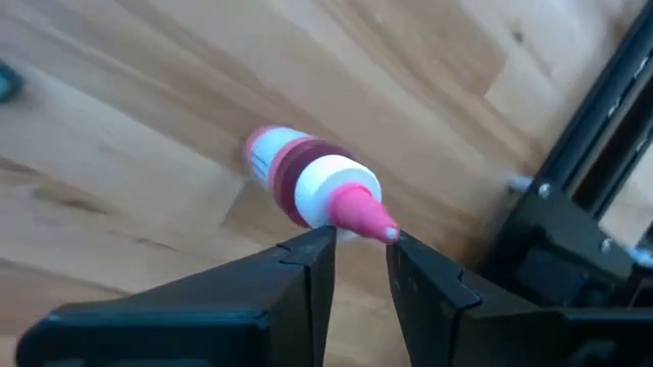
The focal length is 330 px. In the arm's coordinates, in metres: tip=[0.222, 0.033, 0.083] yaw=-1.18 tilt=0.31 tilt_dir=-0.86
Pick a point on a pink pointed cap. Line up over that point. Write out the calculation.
Pink pointed cap: at (359, 214)
Where the gripper would land: (301, 170)
Error right in the image ≈ -0.003 m
Error up in the image ≈ 0.010 m (measured in the arm's xy plane; from this camera angle, the point appears below the landing spot)
Image right, in the arm's axes = (cos(yaw), sin(yaw)) = (cos(-1.18), sin(-1.18)) = (0.381, -0.925)
Image up, in the arm's axes = (-sin(yaw), cos(yaw)) = (0.925, 0.381)
Move = error right · image right + error up · image up = -0.003 · (0.381, -0.925) + 0.010 · (0.925, 0.381) = (0.008, 0.007) m
Target = tip + move = (0.222, 0.033) + (0.008, 0.007) = (0.230, 0.040) m
Length of the move = √(0.008² + 0.007²) = 0.011 m
Already lined up (within 0.02 m)? 0.011 < 0.02, so yes
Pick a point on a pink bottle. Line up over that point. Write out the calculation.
Pink bottle: at (322, 187)
Where the gripper would land: (301, 170)
Error right in the image ≈ -0.011 m (measured in the arm's xy plane; from this camera angle, the point appears right of the landing spot)
Error up in the image ≈ 0.015 m (measured in the arm's xy plane; from this camera angle, the point appears below the landing spot)
Image right, in the arm's axes = (cos(yaw), sin(yaw)) = (cos(-1.18), sin(-1.18)) = (0.381, -0.925)
Image up, in the arm's axes = (-sin(yaw), cos(yaw)) = (0.925, 0.381)
Move = error right · image right + error up · image up = -0.011 · (0.381, -0.925) + 0.015 · (0.925, 0.381) = (0.010, 0.016) m
Target = tip + move = (0.222, 0.033) + (0.010, 0.016) = (0.232, 0.049) m
Length of the move = √(0.010² + 0.016²) = 0.019 m
Already lined up (within 0.02 m)? 0.019 < 0.02, so yes
